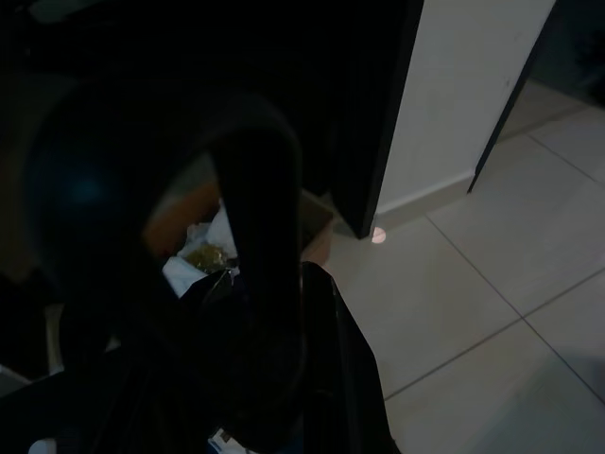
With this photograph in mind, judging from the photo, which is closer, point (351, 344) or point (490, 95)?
point (351, 344)

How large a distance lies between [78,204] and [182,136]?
1.4 centimetres

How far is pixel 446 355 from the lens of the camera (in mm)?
794

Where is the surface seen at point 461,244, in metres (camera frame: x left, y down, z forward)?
(-0.392, 0.058, 0.951)

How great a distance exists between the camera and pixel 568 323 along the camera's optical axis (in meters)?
0.830

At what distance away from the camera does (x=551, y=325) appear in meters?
0.829

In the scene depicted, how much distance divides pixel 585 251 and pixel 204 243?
893mm

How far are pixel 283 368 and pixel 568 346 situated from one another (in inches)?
37.64

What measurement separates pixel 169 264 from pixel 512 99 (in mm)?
822

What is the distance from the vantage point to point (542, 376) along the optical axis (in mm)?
775

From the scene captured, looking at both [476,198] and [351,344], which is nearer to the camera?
[351,344]

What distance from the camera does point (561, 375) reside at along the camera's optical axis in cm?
77.7

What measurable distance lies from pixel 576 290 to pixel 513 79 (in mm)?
492

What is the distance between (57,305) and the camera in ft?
2.678

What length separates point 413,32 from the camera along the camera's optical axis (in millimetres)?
604

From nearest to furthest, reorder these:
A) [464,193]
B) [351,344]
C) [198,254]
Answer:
1. [351,344]
2. [198,254]
3. [464,193]

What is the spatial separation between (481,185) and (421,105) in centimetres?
45.3

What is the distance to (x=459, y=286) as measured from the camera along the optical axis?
88.3 cm

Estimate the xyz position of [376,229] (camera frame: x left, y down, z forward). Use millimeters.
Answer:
(-183, 21, 958)

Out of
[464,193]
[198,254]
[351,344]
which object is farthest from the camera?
[464,193]

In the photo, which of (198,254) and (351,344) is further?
(198,254)

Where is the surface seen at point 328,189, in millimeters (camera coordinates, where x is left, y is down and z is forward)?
(-66, -82, 1010)

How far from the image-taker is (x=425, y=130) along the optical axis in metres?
0.799
